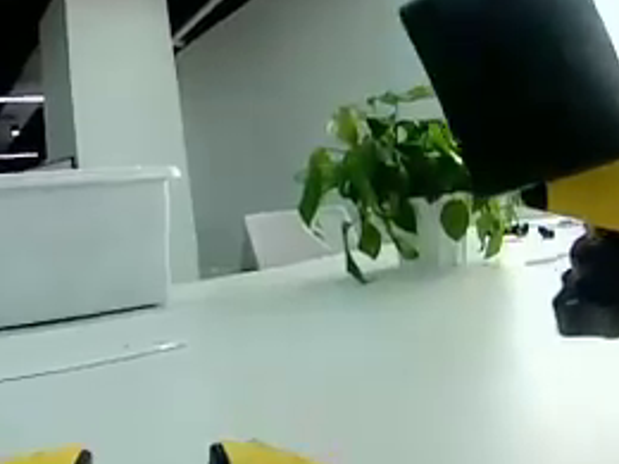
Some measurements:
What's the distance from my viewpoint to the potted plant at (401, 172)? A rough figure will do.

Around 0.8 metres

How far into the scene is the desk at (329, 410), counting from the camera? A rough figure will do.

Around 0.3 metres

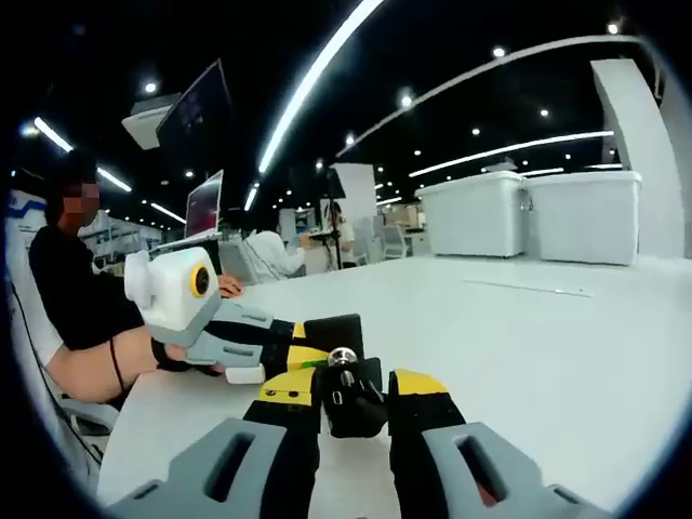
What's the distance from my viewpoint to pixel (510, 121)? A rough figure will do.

Around 3.0 metres

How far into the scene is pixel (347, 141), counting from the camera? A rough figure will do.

Around 4.0 metres

